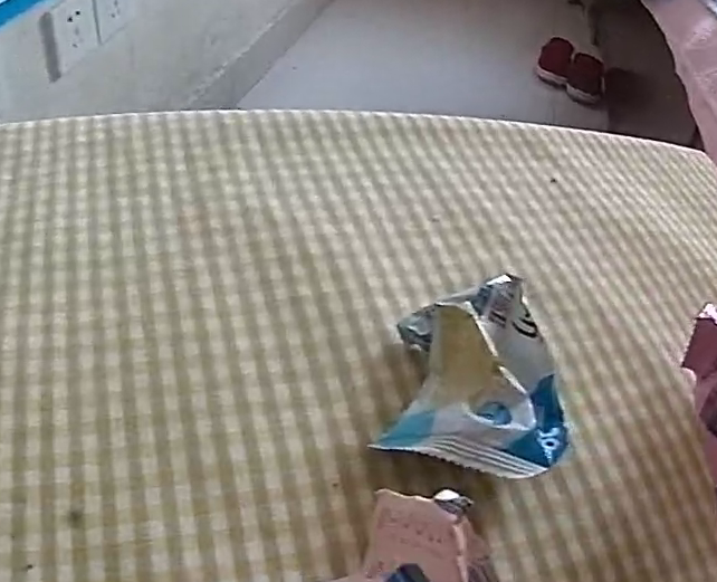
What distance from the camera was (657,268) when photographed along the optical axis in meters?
0.353

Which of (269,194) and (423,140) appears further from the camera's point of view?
(423,140)

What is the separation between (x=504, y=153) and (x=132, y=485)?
29.0 centimetres

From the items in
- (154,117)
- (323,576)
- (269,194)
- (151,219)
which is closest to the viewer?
(323,576)

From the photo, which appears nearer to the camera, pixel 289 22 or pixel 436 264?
pixel 436 264

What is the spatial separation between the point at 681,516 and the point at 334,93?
1.232m

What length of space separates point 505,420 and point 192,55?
38.43 inches

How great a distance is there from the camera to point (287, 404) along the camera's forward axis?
9.75 inches

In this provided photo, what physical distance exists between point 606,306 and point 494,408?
0.125 meters

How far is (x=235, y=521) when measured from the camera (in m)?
0.210

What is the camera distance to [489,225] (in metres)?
0.348

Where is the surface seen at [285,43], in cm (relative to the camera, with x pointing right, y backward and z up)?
(-13.4, -144.2, 54.4)

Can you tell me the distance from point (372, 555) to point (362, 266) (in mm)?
136

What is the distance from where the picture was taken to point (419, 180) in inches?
14.36

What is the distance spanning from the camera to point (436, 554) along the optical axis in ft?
0.595

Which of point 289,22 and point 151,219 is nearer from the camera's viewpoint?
point 151,219

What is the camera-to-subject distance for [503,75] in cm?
157.3

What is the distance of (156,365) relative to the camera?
249mm

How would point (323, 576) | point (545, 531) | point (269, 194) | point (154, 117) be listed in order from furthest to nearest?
point (154, 117) > point (269, 194) > point (545, 531) > point (323, 576)

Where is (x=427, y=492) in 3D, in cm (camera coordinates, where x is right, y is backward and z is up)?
(2.6, -23.2, -6.8)

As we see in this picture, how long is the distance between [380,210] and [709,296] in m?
0.188

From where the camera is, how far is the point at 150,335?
0.259m

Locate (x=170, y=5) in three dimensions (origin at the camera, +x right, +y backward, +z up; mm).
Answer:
(-247, -920, 424)
